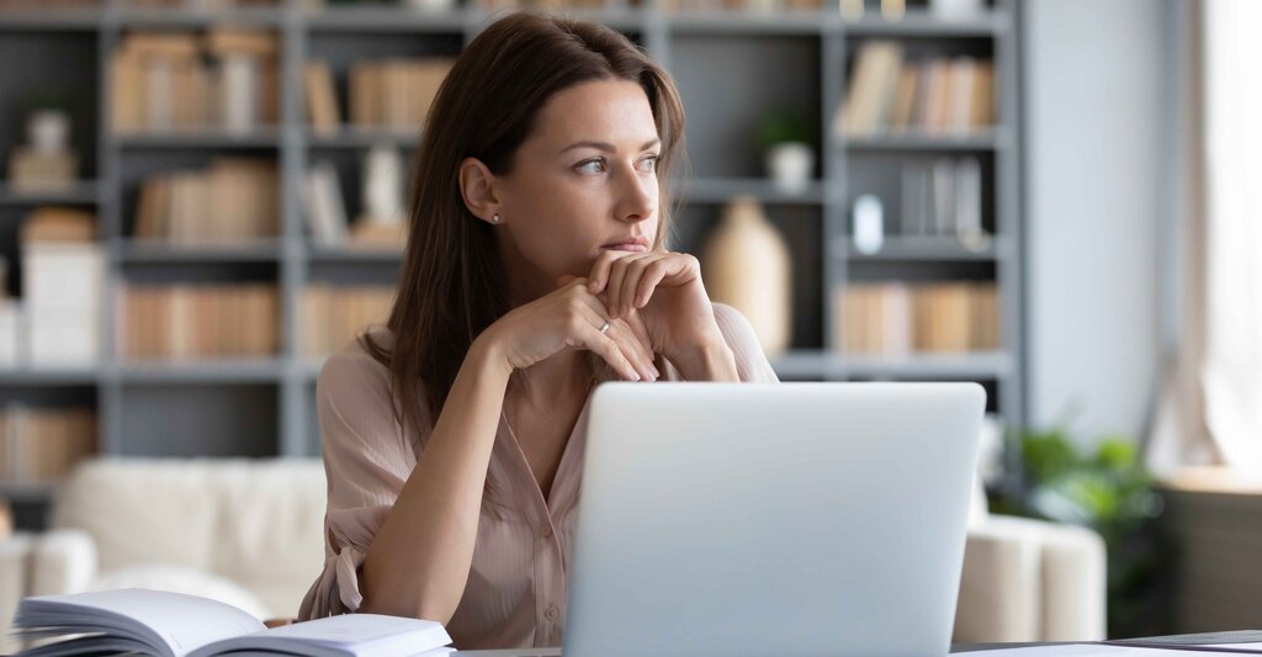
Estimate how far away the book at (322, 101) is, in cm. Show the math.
Endpoints: (316, 59), (327, 133)
Real size ≈ 24.4 cm
Size in the image = sqrt((327 - 316)^2 + (133 - 59)^2) = 75 px
Focal length ≈ 1450 px
Distance from the camera = focal length * real size / size in the image = 1450 * 24.4 / 75 = 471.7 cm
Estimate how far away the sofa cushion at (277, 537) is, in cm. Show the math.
Endpoints: (273, 458), (272, 617)
Real size ≈ 39.7 cm
Size in the image = sqrt((273 - 272)^2 + (617 - 458)^2) = 159 px
Distance from the camera = focal length * real size / size in the image = 1450 * 39.7 / 159 = 362.0 cm
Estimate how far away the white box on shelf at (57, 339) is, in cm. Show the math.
Endpoints: (26, 335), (98, 335)
Real size ≈ 23.3 cm
Size in the image = 98 - 26 = 72 px
Distance from the camera = focal length * real size / size in the image = 1450 * 23.3 / 72 = 469.2 cm
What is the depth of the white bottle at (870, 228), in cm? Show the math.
Endpoints: (868, 193), (867, 254)
Real size ≈ 20.5 cm
Size in the image = sqrt((868 - 867)^2 + (254 - 193)^2) = 61 px
Distance from the camera = focal length * real size / size in the image = 1450 * 20.5 / 61 = 487.3 cm
